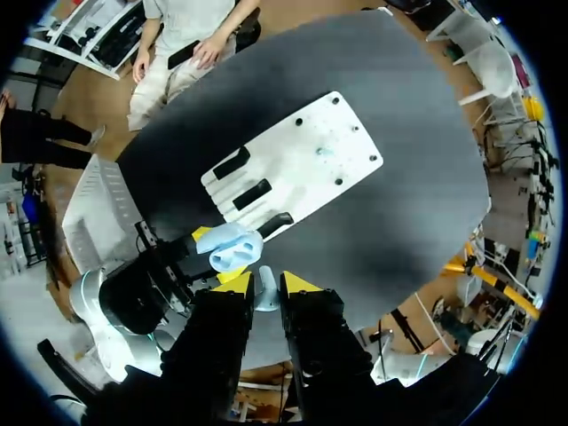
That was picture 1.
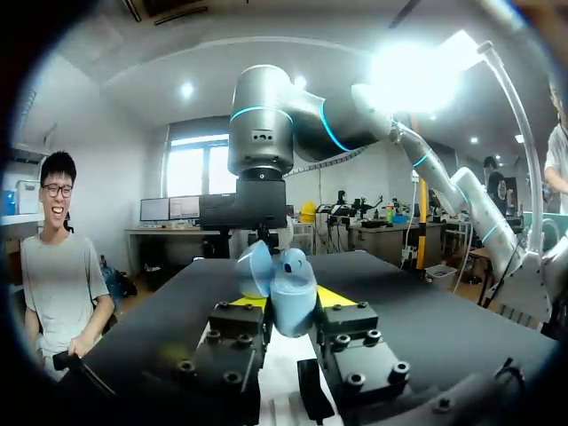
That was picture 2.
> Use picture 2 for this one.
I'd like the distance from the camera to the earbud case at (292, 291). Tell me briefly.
Roughly 3.6 inches.
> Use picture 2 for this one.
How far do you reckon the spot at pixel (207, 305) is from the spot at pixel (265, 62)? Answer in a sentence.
The distance is about 87.7 inches.
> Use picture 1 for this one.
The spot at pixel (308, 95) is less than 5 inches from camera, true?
No.
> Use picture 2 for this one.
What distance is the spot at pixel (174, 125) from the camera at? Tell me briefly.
Approximately 97.7 inches.
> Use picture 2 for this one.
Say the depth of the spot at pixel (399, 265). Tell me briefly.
Depth: 59.6 inches.
